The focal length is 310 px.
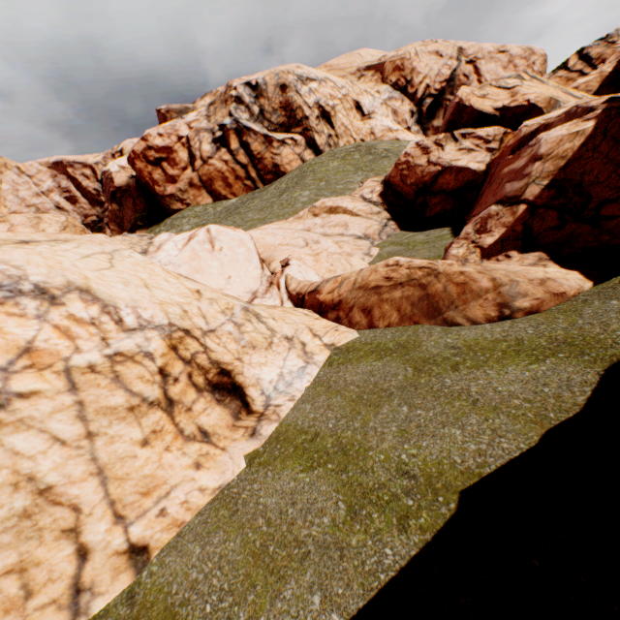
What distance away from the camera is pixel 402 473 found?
179 inches

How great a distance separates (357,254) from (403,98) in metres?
50.5

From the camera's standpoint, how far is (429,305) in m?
7.87

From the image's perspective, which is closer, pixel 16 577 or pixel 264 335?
pixel 16 577

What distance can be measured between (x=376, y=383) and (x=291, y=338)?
273 centimetres

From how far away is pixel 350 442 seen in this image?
5406 millimetres

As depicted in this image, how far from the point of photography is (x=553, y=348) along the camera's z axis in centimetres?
542

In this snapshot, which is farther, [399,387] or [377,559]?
[399,387]

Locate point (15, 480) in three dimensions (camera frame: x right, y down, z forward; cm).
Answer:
(-412, 239, 434)

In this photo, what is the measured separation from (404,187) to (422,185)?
1391mm

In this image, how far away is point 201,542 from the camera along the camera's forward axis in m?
4.70

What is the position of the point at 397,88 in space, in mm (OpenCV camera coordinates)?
(14600, -36863, 51625)

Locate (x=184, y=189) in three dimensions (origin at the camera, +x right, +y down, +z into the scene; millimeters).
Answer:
(-16896, -16243, 41750)

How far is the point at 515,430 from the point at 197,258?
1061 centimetres

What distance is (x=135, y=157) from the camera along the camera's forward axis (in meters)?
42.4

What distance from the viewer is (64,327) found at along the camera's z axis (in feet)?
17.1

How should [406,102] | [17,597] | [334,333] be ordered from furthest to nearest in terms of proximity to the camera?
[406,102] > [334,333] > [17,597]

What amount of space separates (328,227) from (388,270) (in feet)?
30.9

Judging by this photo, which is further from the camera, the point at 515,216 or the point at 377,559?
the point at 515,216

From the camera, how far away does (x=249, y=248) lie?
40.7 ft

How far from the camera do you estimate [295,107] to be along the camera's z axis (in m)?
40.8

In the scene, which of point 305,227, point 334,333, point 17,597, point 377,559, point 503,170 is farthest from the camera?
point 305,227

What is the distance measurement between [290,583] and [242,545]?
955 millimetres
